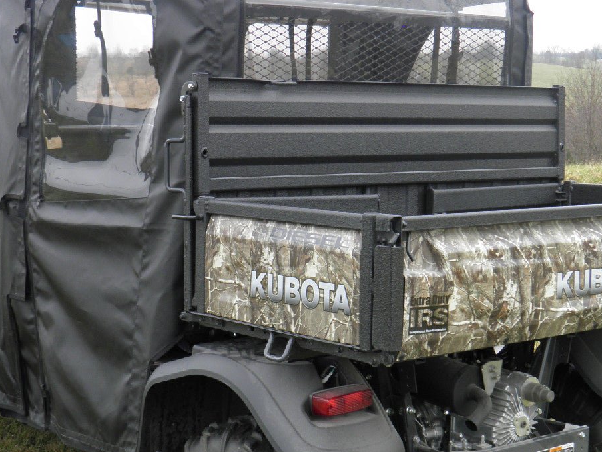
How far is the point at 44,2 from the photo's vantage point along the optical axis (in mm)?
3994

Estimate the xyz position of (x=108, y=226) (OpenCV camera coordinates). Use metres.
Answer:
(-0.73, 0.00, 3.65)

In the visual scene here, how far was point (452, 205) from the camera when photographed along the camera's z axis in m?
4.09

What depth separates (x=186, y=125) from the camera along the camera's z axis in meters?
3.30

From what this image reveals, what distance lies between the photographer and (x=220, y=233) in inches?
124

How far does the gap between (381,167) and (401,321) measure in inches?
51.7

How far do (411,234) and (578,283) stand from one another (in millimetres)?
715

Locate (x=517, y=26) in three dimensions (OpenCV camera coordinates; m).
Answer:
(1.00, -0.92, 4.57)

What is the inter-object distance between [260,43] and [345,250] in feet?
4.21

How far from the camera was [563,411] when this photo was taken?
402cm

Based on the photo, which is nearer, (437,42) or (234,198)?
(234,198)

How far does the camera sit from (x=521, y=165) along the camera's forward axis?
433 cm

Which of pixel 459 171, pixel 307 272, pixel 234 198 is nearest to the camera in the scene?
pixel 307 272

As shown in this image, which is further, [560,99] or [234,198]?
[560,99]

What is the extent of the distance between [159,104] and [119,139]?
0.30 meters

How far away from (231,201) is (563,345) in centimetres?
147

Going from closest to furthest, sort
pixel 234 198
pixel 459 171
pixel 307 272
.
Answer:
pixel 307 272, pixel 234 198, pixel 459 171

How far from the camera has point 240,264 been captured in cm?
307

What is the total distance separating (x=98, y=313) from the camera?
371 centimetres

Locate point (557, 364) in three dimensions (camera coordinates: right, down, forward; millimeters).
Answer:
(992, 536, 3801)

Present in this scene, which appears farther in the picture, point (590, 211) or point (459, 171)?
point (459, 171)

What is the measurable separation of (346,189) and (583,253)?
1034mm

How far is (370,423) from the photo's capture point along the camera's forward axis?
307 centimetres
